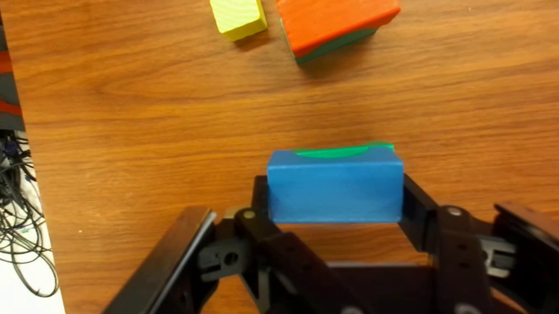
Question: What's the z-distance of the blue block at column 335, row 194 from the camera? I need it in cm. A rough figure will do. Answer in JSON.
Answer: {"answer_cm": 15}

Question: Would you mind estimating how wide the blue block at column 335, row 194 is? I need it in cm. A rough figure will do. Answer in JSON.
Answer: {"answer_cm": 4}

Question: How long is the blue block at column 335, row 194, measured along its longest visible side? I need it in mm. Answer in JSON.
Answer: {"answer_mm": 62}

